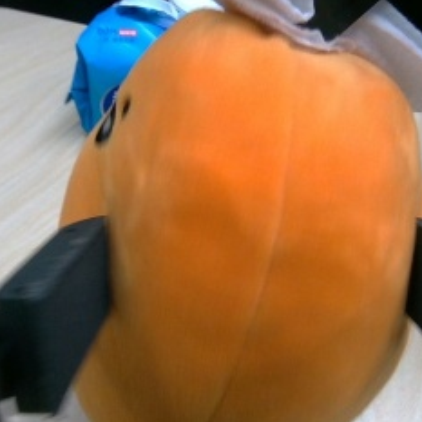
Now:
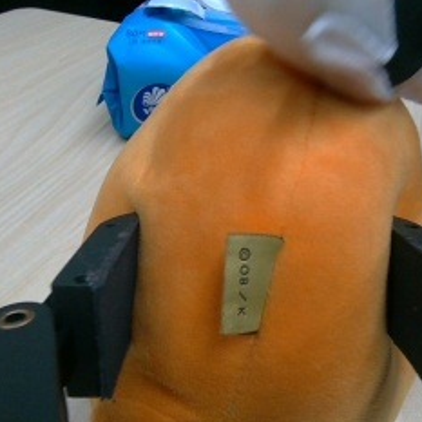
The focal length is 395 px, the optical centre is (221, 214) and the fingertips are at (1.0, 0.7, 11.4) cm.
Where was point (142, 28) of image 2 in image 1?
[113, 26]
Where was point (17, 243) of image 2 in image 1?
out of view
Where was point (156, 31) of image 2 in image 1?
[128, 30]
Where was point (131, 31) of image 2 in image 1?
[102, 29]
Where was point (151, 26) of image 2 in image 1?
[122, 24]
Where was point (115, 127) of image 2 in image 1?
[83, 127]
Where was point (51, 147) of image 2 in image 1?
[15, 146]
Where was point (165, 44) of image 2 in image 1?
[137, 43]
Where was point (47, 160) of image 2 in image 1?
[11, 159]
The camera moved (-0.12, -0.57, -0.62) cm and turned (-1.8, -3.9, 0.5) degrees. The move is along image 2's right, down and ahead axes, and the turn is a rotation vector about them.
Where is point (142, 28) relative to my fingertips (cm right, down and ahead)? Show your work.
In image 1: (113, 26)
Lens distortion: small
Corrected for the turn = (113, 26) rotated by (1.8, 3.9, -0.5) degrees = (138, 15)
Parallax in y = 15 − 28 = -13 px
Pixels from centre = 15 − 214 = -199 px
Depth = (focal length × move down − pixels from centre × move ahead) / parallax = (395 × (-0.57) − (-199) × (-0.62)) / (-13) = (-225.15 − 123.38) / (-13) = -348.53 / (-13) = 26.8 cm
Right of the camera = (x − centre x) × depth / focal length = (142 − 221) × 26.8 / 395 = -5.4 cm
Down from the camera = (y − centre y) × depth / focal length = (28 − 214) × 26.8 / 395 = -12.6 cm
Offset = (right, down, depth) − fingertips = (-5.4, -12.6, 26.8) − (1.0, 0.7, 11.4) = (-6.4, -13.3, 15.4) cm
Is that point where the fingertips would close? no
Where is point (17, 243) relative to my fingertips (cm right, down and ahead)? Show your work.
In image 1: out of view, so can't triangulate
Depth ≈ 21.7 cm
Right of the camera = (x − centre x) × depth / focal length = (17 − 221) × 21.7 / 395 = -11.2 cm
Down from the camera = (y − centre y) × depth / focal length = (243 − 214) × 21.7 / 395 = 1.6 cm
Offset = (right, down, depth) − fingertips = (-11.2, 1.6, 21.7) − (1.0, 0.7, 11.4) = (-12.2, 0.9, 10.3) cm
Is that point where the fingertips would close? no
